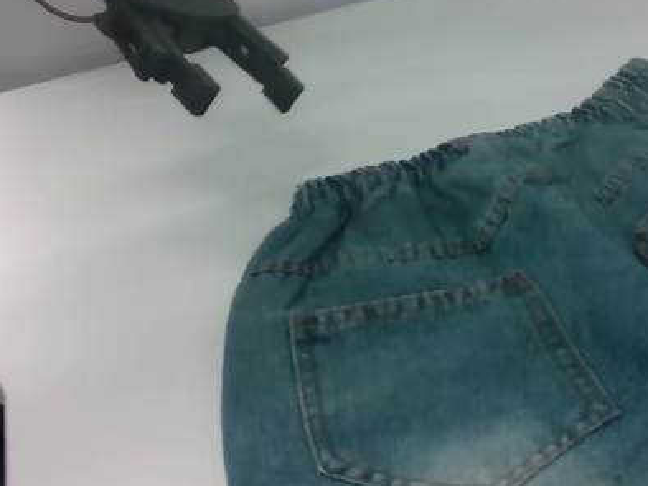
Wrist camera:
In this picture, how far from the camera is the waist at pixel (399, 172) (m)? Answer in a sentence. The camera is 0.565 m from the waist at pixel (399, 172).
Give me the depth of the spot at (88, 361). (Unit: m) Tell me briefly. 0.484 m.
I want to know how far the spot at (526, 462) is from the camera. (Unit: m) Tell me briefly. Somewhere near 0.373 m.
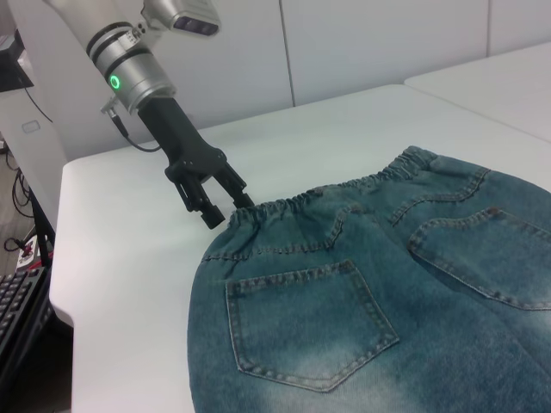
In this picture, how far from the camera is the spot at (503, 376) (m)? Answer in a sentence. The camera is 0.328 m from the spot at (503, 376).
Give me the depth of the spot at (516, 163). (Unit: m) Tell me briefly. 0.579 m.
I want to know how far the spot at (380, 171) is from the camera. (Unit: m) Tell me briefly. Somewhere near 0.596 m.
